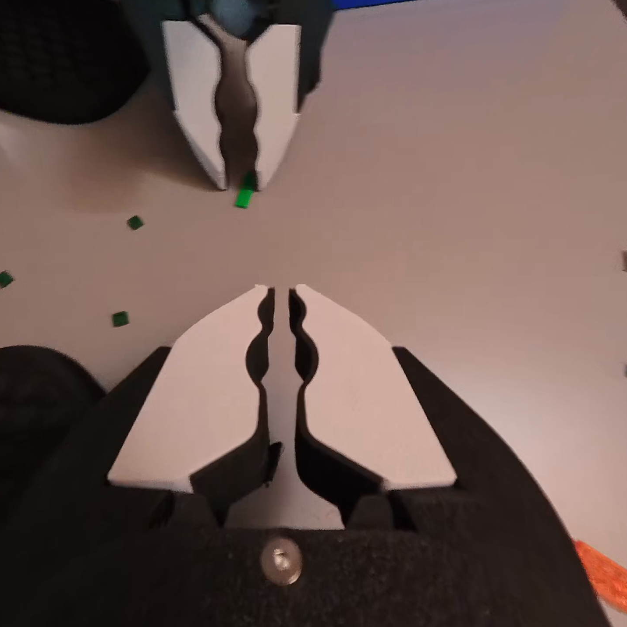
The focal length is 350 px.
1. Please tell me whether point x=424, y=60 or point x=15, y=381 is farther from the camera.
Point x=424, y=60.
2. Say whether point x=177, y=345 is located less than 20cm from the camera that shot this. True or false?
True.
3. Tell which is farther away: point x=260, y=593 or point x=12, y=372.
Point x=12, y=372.
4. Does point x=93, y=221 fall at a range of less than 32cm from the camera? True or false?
True.
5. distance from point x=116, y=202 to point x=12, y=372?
12cm.
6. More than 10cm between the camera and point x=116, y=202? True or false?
True.
